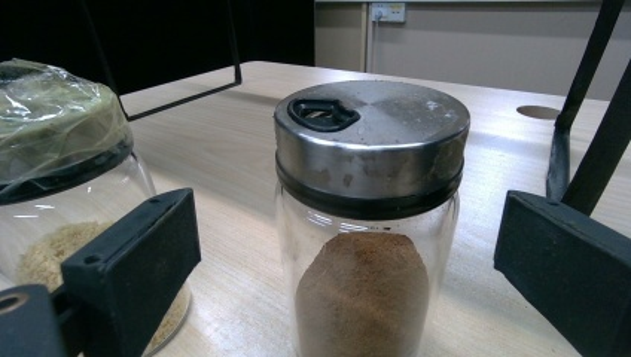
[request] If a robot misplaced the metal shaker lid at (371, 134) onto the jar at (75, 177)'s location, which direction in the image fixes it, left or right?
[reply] right
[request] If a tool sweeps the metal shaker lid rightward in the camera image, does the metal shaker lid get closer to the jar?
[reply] no
